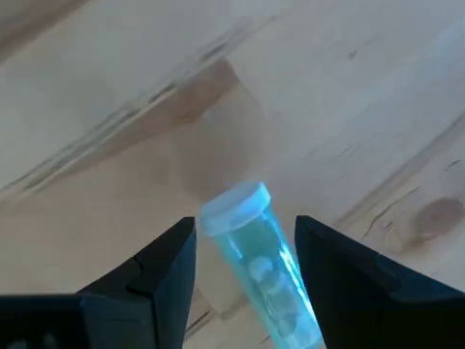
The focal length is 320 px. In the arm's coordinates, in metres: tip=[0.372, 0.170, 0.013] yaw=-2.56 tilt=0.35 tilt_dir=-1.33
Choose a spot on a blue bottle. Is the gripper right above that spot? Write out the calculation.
Blue bottle: at (256, 262)
Where the gripper would land: (247, 223)
Offset right in the image ≈ 0.005 m
Offset up in the image ≈ -0.016 m
Image right, in the arm's axes = (cos(yaw), sin(yaw)) = (cos(-2.56), sin(-2.56)) = (-0.836, -0.549)
Image up, in the arm's axes = (-sin(yaw), cos(yaw)) = (0.549, -0.836)
Move = offset right · image right + offset up · image up = 0.005 · (-0.836, -0.549) + (-0.016) · (0.549, -0.836) = (-0.013, 0.011) m
Target = tip + move = (0.372, 0.170) + (-0.013, 0.011) = (0.359, 0.181) m
Distance to move = √((-0.013)² + 0.011²) = 0.017 m
Lined up (within 0.02 m)? 0.017 < 0.02, so yes
